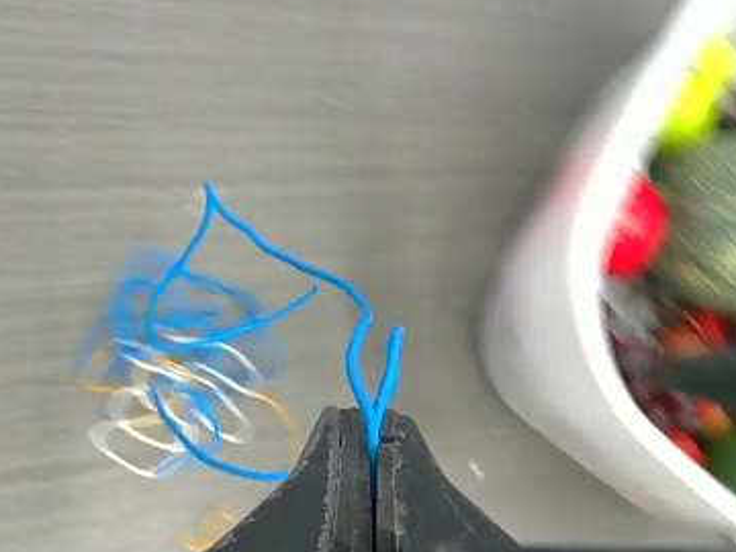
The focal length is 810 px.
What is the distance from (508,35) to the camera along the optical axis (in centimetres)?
60.0

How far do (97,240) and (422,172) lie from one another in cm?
21.5

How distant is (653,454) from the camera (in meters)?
0.399

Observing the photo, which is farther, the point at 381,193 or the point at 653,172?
the point at 653,172

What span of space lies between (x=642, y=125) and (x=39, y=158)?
1.072 ft

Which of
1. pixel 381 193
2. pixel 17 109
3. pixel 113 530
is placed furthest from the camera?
pixel 381 193

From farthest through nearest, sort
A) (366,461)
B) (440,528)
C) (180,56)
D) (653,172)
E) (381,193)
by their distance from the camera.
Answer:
(653,172)
(381,193)
(180,56)
(366,461)
(440,528)

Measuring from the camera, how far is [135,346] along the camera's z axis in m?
0.444

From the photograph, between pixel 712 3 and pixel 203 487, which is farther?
pixel 712 3

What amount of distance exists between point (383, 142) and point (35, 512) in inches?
12.01

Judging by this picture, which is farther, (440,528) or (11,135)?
(11,135)

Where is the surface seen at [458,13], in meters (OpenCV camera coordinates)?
(0.065, -0.187, 0.585)

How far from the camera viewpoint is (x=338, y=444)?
0.398 ft

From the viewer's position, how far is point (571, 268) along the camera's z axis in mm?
393

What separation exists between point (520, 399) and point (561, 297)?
0.344ft

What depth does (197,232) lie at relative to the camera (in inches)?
18.62

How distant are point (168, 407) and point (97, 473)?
5.1cm

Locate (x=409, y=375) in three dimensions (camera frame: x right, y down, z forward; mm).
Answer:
(27, 63, 507)

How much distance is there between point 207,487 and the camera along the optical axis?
0.442m

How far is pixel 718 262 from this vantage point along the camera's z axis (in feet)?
1.671

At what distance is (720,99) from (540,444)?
11.05 inches

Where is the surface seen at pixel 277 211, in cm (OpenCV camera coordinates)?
(-5.5, -3.9, 49.6)

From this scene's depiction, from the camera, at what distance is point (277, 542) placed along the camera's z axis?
0.275ft
